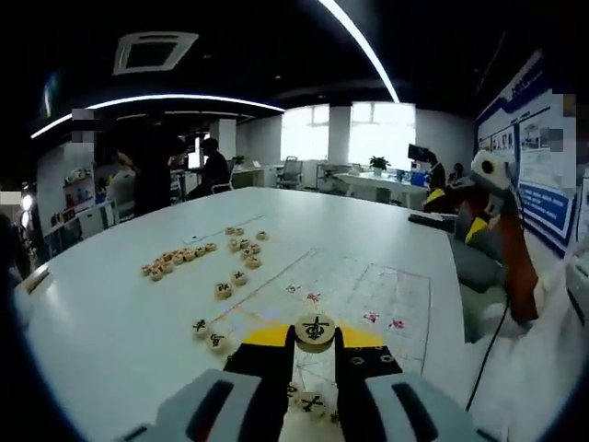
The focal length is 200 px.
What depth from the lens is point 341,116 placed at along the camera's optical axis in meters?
4.403

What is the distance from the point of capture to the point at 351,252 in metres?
0.401

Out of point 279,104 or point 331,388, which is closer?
point 331,388

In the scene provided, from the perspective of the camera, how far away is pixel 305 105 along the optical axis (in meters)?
4.731

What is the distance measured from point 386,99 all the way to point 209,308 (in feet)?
17.155

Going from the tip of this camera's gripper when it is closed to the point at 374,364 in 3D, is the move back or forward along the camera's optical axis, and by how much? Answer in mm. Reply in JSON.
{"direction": "back", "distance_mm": 60}

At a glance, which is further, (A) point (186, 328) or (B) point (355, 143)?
(B) point (355, 143)

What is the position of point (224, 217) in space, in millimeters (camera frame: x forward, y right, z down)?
(620, -286, -71)

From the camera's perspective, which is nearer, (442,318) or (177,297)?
(442,318)

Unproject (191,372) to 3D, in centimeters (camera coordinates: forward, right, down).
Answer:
(13.9, -12.1, 13.9)

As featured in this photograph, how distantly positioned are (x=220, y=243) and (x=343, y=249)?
0.287 m

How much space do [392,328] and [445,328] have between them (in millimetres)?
82

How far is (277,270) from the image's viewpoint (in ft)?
1.098

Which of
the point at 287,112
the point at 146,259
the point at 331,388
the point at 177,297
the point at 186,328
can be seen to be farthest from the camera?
the point at 287,112

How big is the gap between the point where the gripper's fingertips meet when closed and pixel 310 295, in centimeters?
15.4

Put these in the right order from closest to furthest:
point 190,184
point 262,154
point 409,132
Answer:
point 409,132 → point 190,184 → point 262,154

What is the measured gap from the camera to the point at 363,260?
37.1 centimetres

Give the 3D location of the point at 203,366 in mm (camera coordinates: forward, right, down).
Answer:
(150, -109, 134)

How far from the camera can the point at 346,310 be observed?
24.4 centimetres

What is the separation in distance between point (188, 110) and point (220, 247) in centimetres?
573.5

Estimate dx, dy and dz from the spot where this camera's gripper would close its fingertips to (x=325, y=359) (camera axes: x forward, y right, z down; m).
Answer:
(0.050, 0.021, 0.075)

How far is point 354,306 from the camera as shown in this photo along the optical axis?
0.829 ft

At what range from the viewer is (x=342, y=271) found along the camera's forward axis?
0.335 meters

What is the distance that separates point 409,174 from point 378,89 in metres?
2.908

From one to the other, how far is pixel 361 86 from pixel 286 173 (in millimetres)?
2769

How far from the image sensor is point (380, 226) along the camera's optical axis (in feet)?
1.842

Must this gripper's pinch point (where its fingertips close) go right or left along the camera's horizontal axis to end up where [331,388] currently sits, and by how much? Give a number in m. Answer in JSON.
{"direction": "right", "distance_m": 0.025}
